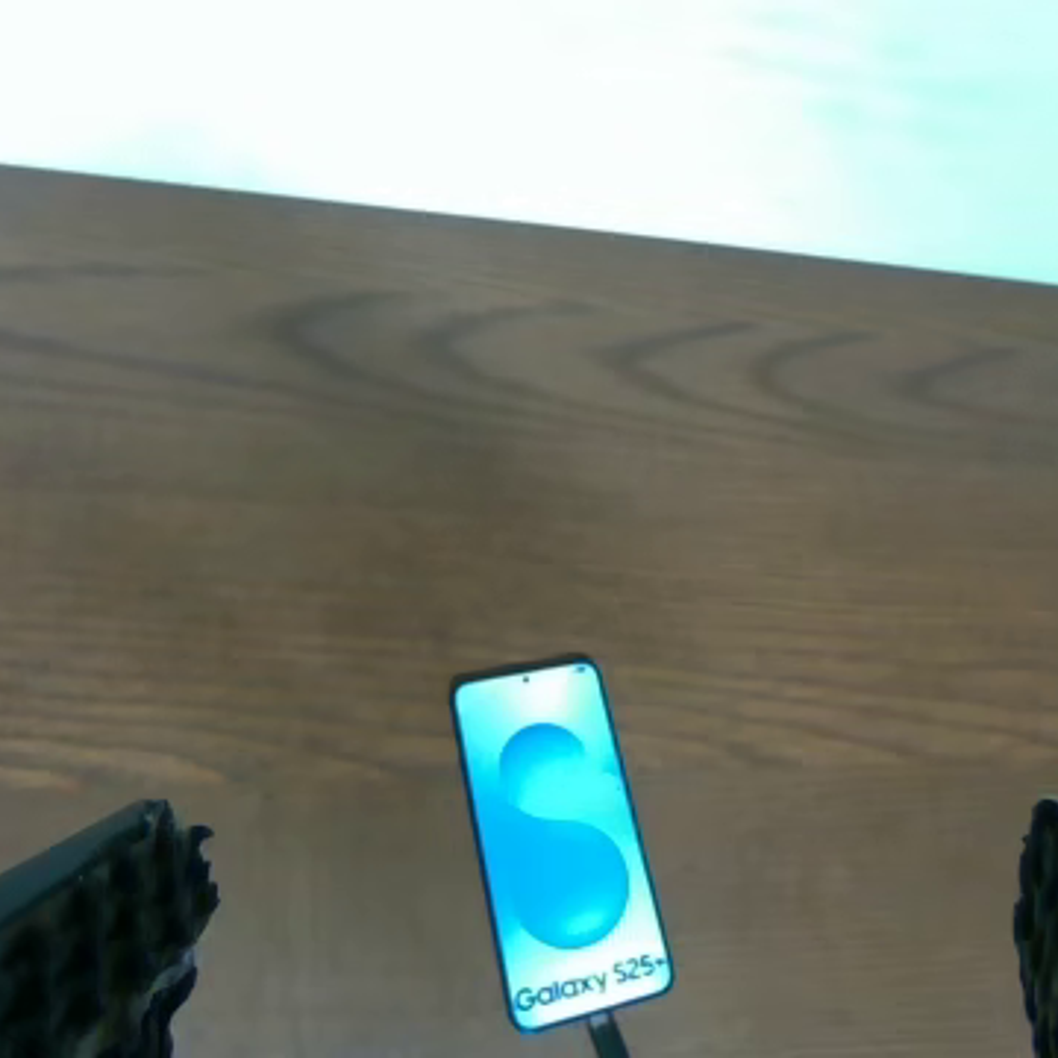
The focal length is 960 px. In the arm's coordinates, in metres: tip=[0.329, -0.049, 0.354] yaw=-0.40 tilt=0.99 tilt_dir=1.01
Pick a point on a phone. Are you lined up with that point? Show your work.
Phone: pixel (586, 965)
Spot straight below the gripper: (409, 1013)
Offset right in the picture ≈ 0.074 m
Offset up in the picture ≈ 0.020 m
Picture right, in the arm's axes = (cos(yaw), sin(yaw)) = (cos(-0.40), sin(-0.40)) = (0.921, -0.389)
Picture up, in the arm's axes = (-sin(yaw), cos(yaw)) = (0.389, 0.921)
Move = offset right × picture right + offset up × picture up = 0.074 × (0.921, -0.389) + 0.020 × (0.389, 0.921) = (0.076, -0.010) m
Goal = tip + move = (0.329, -0.049) + (0.076, -0.010) = (0.405, -0.059) m
Length of the move = √(0.076² + (-0.010)²) = 0.077 m
Lined up (within 0.02 m)? 0.077 ≥ 0.02, so no
